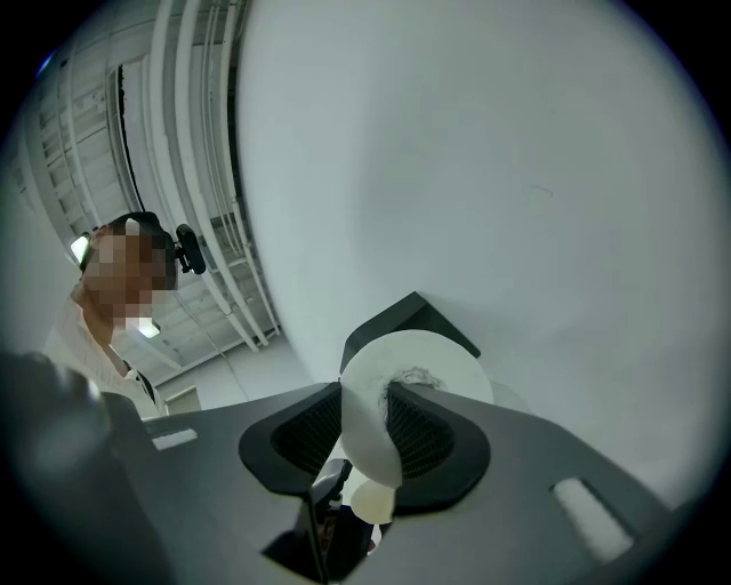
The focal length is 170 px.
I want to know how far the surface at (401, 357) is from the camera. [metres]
0.105 metres
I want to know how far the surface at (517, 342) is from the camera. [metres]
0.107 metres
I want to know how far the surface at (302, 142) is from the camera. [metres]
0.196 metres
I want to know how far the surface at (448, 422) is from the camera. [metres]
0.053 metres
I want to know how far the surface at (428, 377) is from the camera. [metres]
0.101 metres
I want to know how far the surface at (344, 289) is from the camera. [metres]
0.278 metres
